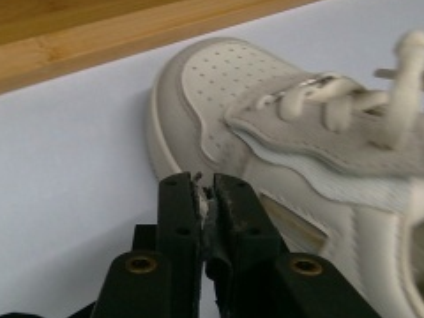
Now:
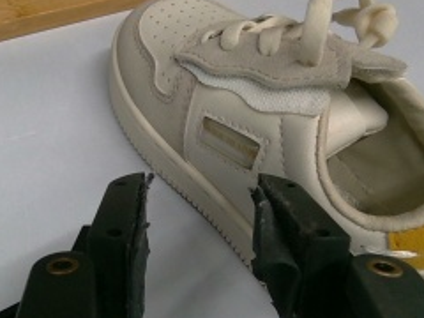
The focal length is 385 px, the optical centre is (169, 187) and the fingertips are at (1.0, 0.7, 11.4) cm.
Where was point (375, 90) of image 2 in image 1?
out of view
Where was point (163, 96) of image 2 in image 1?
[211, 162]
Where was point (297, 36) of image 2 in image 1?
[366, 107]
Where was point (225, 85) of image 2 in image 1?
[285, 162]
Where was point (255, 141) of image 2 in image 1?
[321, 230]
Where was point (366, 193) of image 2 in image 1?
out of view
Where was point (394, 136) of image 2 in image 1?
out of view
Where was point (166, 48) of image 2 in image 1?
[214, 108]
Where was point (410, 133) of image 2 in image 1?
out of view
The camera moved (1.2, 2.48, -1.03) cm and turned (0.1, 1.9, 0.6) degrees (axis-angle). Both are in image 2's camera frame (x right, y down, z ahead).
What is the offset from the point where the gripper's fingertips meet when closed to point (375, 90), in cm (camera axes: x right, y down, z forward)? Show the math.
In image 1: out of view, so can't triangulate
Depth: about 12.8 cm
Right of the camera = (x - centre x) * depth / focal length = (375 - 169) * 12.8 / 385 = 6.8 cm
Down from the camera = (y - centre y) * depth / focal length = (90 - 187) * 12.8 / 385 = -3.2 cm
Offset = (right, down, depth) - fingertips = (6.8, -3.2, 12.8) - (1.0, 0.7, 11.4) = (5.8, -3.9, 1.4) cm
Between the fingers? no
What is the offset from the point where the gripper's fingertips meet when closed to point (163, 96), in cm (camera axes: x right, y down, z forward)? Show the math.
In image 1: (211, 162)
Lens distortion: small
Corrected for the turn = (211, 162) rotated by (-0.1, -1.9, -0.6) degrees = (198, 162)
Shift in y = 162 - 96 = 66 px
Pixels from centre = 162 - 187 = -25 px
Depth = (focal length * move down - pixels from centre * move ahead) / shift = (385 * 2.48 - (-25) * (-1.03)) / 66 = (954.8 - 25.75) / 66 = 929.05 / 66 = 14.1 cm
Right of the camera = (x - centre x) * depth / focal length = (163 - 169) * 14.1 / 385 = -0.2 cm
Down from the camera = (y - centre y) * depth / focal length = (96 - 187) * 14.1 / 385 = -3.3 cm
Offset = (right, down, depth) - fingertips = (-0.2, -3.3, 14.1) - (1.0, 0.7, 11.4) = (-1.2, -4.0, 2.7) cm
Between the fingers? no
